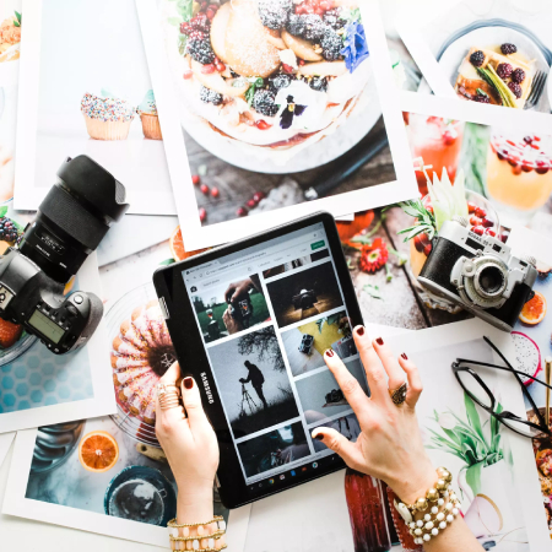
Q: Checking: how far is the tablet at pixel 266,350 from my camera right now?
A: around 82.2 centimeters
Q: Give me the depth of the printed photograph at pixel 103,474.
A: around 87.3 centimeters
Q: Need depth of the camera lens at pixel 74,217 from the camera.
A: around 82.4 centimeters
Q: I want to know how far the printed photograph at pixel 103,474 is from the camera lens at pixel 74,217.
A: around 30.0 centimeters
Q: What's the camera depth reading for the spot at pixel 58,21?
A: around 89.5 centimeters
